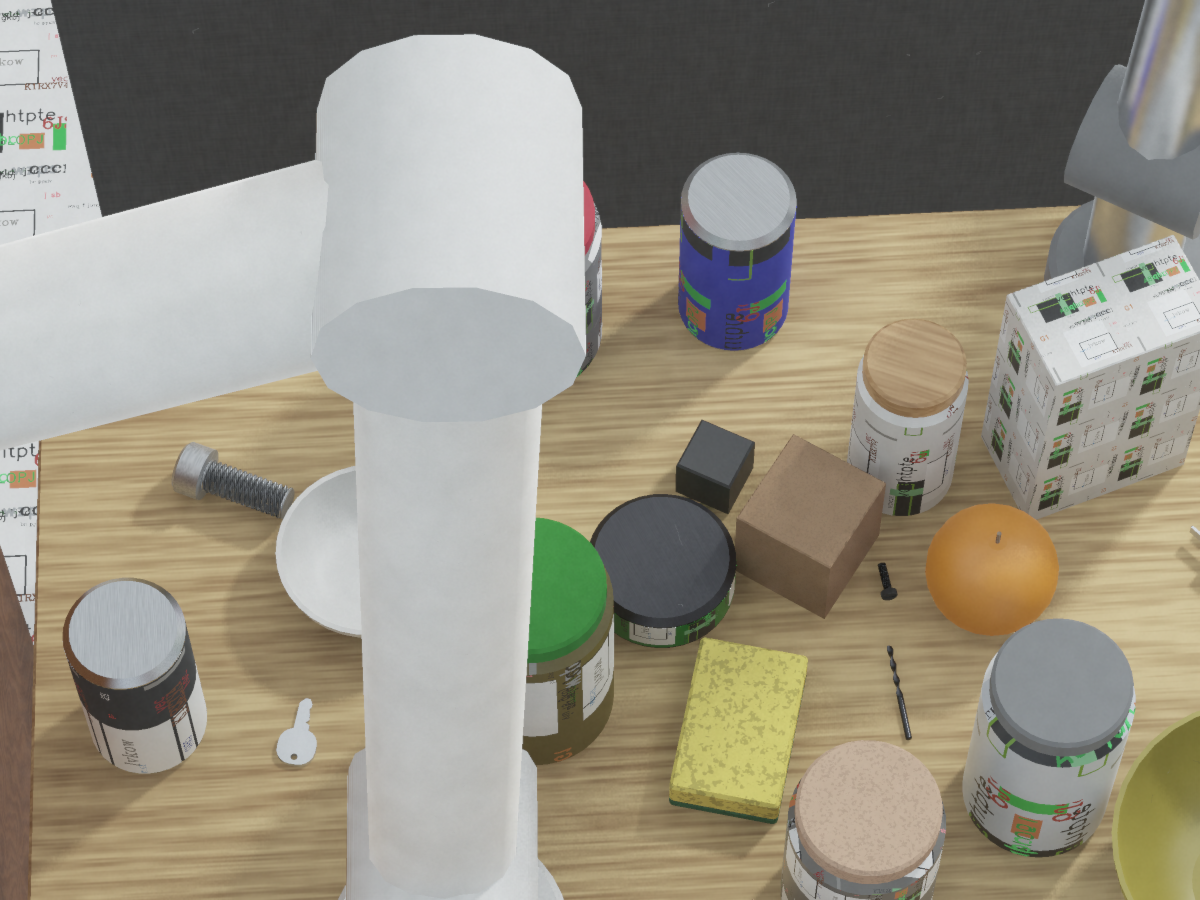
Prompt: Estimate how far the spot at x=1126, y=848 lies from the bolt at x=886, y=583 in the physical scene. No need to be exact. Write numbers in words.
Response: twenty-two centimetres

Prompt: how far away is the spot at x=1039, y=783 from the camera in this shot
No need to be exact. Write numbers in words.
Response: one hundred ninety centimetres

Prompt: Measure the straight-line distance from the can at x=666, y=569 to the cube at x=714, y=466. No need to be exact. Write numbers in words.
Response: seven centimetres

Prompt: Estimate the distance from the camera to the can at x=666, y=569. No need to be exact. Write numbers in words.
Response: two hundred four centimetres

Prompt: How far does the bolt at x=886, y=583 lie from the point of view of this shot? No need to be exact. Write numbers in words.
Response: two hundred seven centimetres

